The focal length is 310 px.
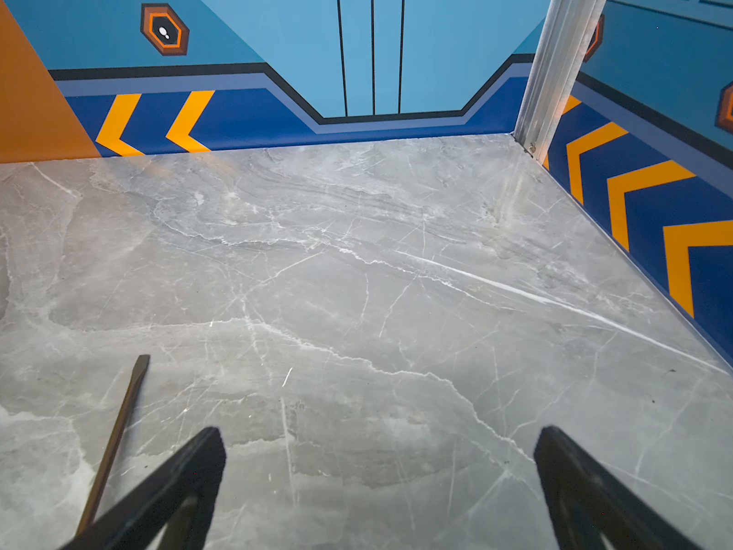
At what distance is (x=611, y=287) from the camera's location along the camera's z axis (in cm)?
23.3

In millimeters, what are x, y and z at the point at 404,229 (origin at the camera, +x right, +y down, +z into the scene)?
(36, -39, 284)

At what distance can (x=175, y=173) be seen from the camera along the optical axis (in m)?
0.36

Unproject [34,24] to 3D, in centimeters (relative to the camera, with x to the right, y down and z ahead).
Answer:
(-33.6, -23.8, 33.0)

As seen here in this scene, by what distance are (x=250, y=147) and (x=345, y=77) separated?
0.512 feet

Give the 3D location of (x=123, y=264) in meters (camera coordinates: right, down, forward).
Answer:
(-0.199, -0.009, 0.268)

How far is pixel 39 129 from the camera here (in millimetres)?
397

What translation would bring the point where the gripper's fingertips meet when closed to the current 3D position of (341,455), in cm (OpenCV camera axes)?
(-1.8, 4.2, 7.3)

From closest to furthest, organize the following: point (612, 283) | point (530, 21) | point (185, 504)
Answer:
point (185, 504) < point (612, 283) < point (530, 21)

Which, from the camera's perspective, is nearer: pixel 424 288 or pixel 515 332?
pixel 515 332

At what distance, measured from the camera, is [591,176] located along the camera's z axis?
0.36 m

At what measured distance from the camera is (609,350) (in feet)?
0.66

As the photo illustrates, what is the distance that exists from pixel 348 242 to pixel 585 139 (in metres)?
0.32

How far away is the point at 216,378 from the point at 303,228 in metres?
0.14

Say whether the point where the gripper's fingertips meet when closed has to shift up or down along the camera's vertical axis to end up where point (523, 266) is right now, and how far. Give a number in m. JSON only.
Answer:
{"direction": "up", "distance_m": 0.055}

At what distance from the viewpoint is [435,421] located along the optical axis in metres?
0.18

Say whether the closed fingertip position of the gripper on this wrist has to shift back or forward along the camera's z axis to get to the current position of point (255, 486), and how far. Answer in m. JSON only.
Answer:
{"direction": "forward", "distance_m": 0.066}

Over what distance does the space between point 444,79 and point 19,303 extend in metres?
0.47

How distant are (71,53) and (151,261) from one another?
0.875ft

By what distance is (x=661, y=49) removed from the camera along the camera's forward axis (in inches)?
10.29

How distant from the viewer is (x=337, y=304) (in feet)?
0.76

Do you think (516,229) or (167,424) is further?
(516,229)

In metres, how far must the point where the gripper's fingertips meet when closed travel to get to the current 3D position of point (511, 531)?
0.10

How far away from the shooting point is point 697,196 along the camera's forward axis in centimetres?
24.6

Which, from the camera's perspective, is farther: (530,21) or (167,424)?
(530,21)

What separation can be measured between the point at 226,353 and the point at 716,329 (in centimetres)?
39.5

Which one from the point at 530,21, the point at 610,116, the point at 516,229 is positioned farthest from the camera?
the point at 530,21
